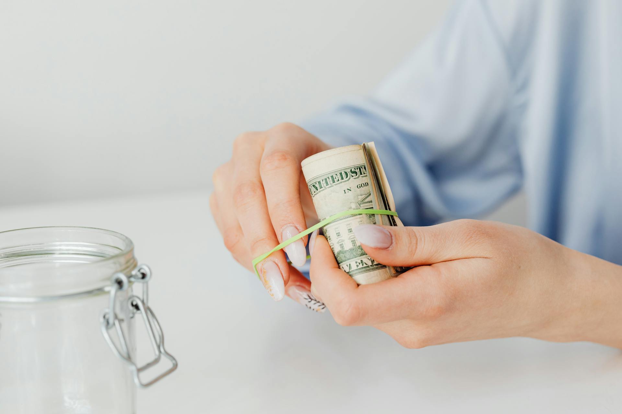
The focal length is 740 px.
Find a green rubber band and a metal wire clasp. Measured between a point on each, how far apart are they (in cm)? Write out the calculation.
Green rubber band: pixel (318, 226), depth ≈ 35.5 cm
Metal wire clasp: pixel (147, 319), depth ≈ 30.4 cm
Gap in the image plane ≈ 8.0 cm
Depth gap = 35.5 - 30.4 = 5.1 cm
Straight-line distance = √(gap in the image plane² + depth gap²) = √(8.0² + 5.1²) = 9.5 cm
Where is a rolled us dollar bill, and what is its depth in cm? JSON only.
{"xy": [351, 193], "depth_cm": 35.3}
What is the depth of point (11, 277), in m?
0.289
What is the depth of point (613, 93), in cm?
50.4
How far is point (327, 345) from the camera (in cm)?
40.8
